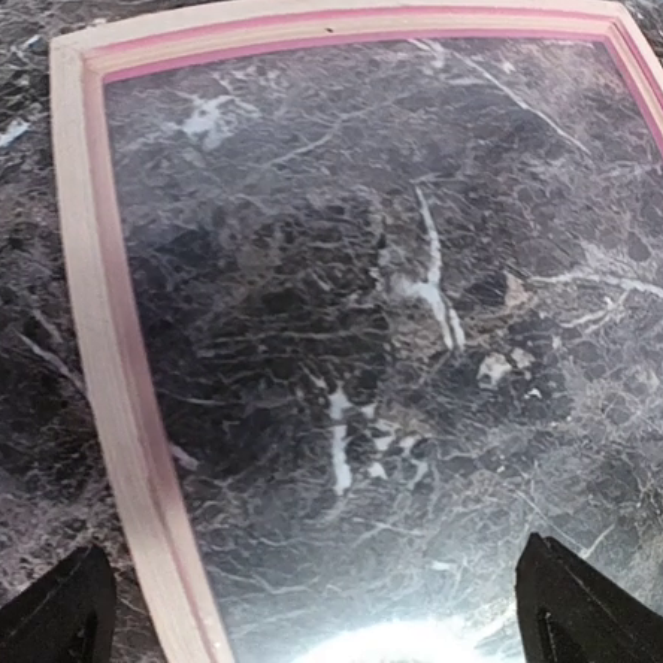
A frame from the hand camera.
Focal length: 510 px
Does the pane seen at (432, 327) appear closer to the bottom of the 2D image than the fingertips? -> No.
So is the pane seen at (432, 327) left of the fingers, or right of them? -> Right, as far as I can tell.
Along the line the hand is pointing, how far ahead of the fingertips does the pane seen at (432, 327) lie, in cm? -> Roughly 11.7 cm ahead of the tips.
